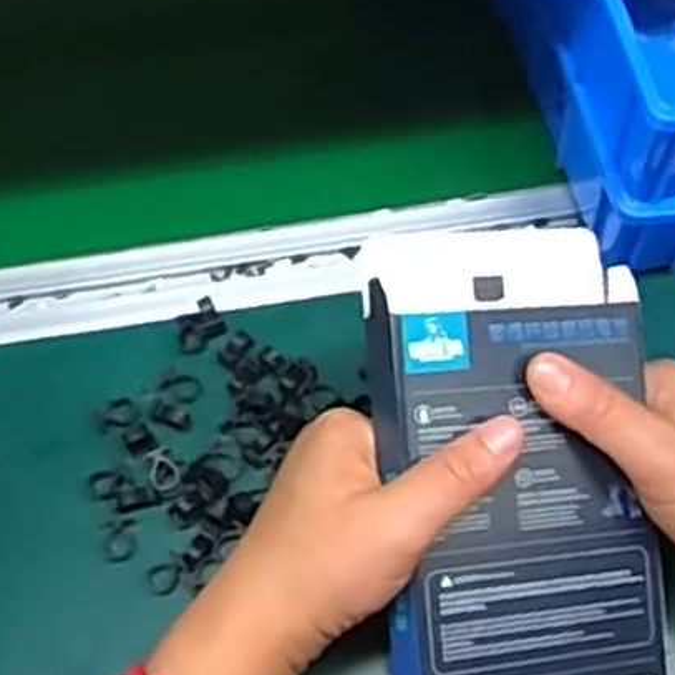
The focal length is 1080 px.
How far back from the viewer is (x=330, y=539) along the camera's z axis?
0.35 m

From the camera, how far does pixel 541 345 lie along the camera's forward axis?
38.7 cm

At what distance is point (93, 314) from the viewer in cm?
50.5

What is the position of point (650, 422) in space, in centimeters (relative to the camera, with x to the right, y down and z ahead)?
(10.8, 2.9, 36.9)

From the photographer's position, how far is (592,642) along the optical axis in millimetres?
379

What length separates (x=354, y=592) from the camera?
1.148ft

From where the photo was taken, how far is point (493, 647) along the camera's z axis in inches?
14.58

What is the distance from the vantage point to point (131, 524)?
45.3 centimetres

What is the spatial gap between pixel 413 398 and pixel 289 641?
9.2 centimetres

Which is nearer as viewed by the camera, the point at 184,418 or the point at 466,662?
the point at 466,662

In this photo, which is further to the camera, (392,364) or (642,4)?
(642,4)

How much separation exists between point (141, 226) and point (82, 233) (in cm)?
4.2

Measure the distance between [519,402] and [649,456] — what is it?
0.05 meters

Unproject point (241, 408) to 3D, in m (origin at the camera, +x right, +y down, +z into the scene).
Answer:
(-0.042, 0.031, 0.474)

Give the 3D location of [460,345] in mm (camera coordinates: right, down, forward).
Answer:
(43, 3, 378)

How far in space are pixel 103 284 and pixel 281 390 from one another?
0.365ft

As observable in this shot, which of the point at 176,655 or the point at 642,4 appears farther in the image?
the point at 642,4

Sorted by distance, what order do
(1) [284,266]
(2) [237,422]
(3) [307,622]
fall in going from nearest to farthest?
(3) [307,622]
(2) [237,422]
(1) [284,266]

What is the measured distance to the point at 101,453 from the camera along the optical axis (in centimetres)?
46.4

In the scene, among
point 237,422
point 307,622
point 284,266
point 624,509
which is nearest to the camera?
point 307,622

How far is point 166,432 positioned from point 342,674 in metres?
0.13

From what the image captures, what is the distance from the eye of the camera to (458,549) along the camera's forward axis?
0.37m
